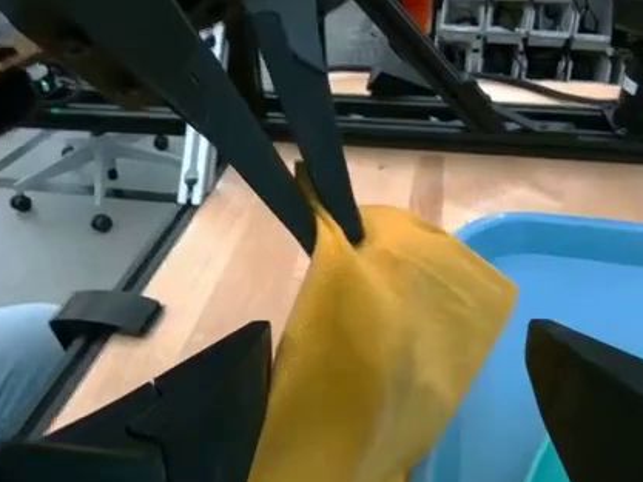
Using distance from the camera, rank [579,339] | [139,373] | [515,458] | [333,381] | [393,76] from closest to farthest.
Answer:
[579,339] → [333,381] → [515,458] → [139,373] → [393,76]

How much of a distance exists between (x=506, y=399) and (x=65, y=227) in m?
1.93

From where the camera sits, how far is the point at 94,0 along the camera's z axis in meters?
0.10

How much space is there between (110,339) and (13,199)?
2.01 metres

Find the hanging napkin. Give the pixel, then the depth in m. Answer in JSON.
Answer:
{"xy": [378, 358], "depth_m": 0.115}

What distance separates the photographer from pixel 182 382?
0.07m

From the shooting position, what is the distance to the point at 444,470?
202 millimetres

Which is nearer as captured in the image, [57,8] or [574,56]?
[57,8]

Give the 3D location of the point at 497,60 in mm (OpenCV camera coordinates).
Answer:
(673, -690, 1885)

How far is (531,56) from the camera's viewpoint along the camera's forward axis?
1.86 m

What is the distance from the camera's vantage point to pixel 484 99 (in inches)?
16.30

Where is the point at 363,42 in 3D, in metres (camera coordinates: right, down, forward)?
(0.228, -1.077, 2.717)

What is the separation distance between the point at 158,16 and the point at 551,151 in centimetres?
39.5

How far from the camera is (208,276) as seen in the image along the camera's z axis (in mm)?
327

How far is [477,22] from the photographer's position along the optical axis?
1831mm

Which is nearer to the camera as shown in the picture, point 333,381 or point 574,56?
point 333,381

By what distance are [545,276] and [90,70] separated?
0.916ft

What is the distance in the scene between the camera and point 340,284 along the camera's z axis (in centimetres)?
10.9
